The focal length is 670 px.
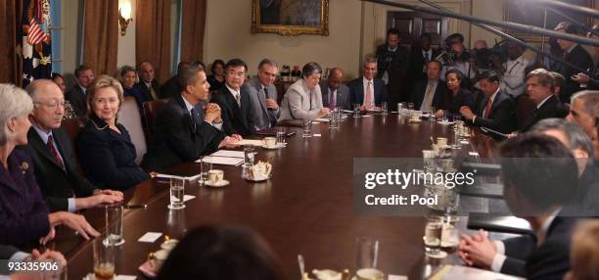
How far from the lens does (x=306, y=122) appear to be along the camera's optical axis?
504cm

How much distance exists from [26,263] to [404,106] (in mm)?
5805

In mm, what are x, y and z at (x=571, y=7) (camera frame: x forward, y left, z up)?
(976, -394, 192)

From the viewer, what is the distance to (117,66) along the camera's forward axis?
25.8 feet

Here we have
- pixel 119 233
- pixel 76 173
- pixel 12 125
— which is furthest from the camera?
pixel 76 173

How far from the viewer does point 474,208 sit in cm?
277

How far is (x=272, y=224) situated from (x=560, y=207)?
1018 millimetres

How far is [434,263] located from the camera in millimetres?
2105

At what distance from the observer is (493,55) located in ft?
29.6

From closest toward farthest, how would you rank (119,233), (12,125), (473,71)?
(119,233) → (12,125) → (473,71)

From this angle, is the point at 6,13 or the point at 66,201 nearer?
the point at 66,201

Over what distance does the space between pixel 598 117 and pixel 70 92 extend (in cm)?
498

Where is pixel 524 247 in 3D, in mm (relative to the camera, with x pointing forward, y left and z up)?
(2322, -775, -370)

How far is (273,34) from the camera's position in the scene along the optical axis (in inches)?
422

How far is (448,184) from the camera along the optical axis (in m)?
3.05

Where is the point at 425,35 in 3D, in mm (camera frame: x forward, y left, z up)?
(9805, -1833, 1519)

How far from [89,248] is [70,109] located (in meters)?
4.14

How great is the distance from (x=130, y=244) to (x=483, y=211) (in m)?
1.40

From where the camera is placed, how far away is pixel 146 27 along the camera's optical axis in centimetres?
856

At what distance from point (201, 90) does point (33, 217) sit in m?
2.30

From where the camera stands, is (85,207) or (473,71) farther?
(473,71)

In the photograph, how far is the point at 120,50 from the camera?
26.1 ft

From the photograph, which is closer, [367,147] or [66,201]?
[66,201]
